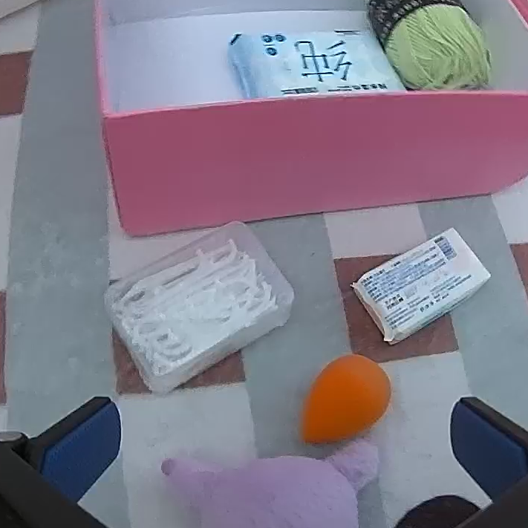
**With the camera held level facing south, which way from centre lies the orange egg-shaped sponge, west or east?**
west

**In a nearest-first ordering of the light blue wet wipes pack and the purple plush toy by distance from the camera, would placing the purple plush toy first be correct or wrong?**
correct

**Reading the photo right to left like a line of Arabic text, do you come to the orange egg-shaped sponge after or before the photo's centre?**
before

